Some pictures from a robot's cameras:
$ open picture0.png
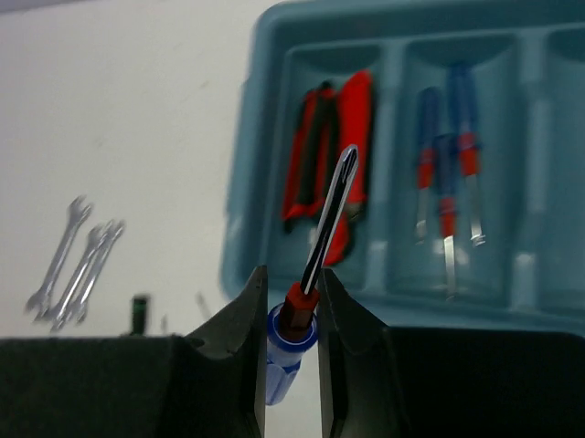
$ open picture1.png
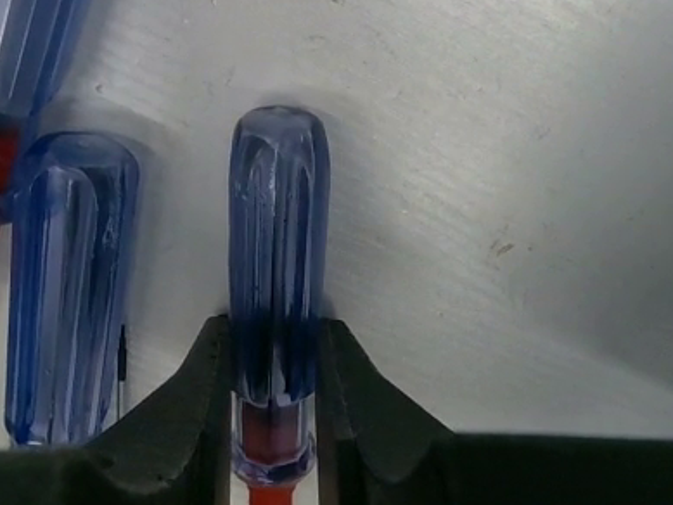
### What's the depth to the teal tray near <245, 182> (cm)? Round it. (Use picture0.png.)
33 centimetres.

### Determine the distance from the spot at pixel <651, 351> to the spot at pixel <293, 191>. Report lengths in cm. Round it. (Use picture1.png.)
9 centimetres.

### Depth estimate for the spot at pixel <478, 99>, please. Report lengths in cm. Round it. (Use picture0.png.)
36 centimetres.

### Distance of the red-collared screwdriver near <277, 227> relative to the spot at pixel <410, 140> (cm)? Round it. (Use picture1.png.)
3 centimetres.

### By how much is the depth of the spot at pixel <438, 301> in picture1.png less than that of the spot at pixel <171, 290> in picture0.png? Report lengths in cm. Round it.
29 centimetres.

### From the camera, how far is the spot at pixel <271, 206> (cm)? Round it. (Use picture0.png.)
37 centimetres.

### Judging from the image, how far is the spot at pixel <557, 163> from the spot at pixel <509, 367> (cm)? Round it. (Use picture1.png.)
5 centimetres.

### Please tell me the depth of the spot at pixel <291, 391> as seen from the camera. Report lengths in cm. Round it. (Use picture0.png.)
38 centimetres.

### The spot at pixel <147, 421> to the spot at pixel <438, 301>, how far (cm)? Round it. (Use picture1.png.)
8 centimetres.

